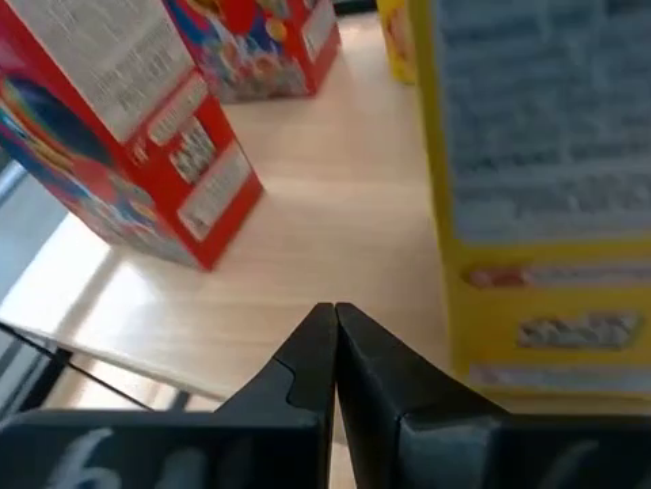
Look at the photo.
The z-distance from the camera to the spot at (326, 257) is 15.2 cm.
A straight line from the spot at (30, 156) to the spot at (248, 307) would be 9.3 cm long.
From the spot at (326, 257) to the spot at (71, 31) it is 9.7 cm.
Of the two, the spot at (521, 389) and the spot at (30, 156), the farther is the spot at (30, 156).
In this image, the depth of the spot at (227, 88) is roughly 21.9 cm.
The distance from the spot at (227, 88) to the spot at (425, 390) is 19.5 cm.
